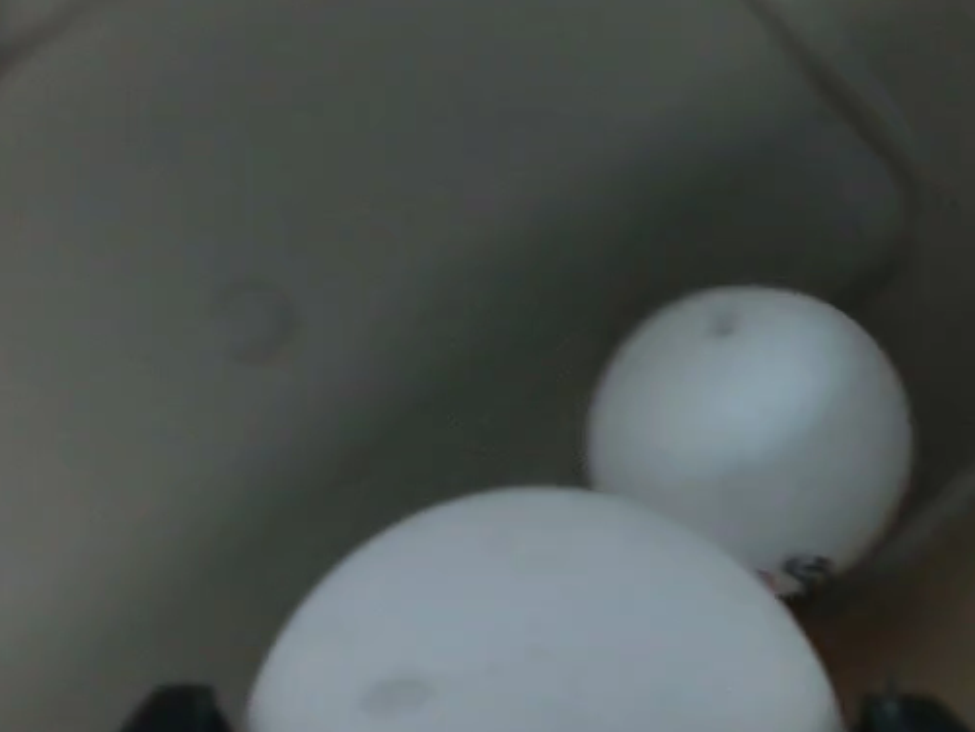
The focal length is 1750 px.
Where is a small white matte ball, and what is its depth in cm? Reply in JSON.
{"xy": [750, 411], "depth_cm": 20.5}
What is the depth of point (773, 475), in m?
0.204
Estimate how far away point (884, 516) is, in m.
0.214
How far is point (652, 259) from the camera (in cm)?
24.7
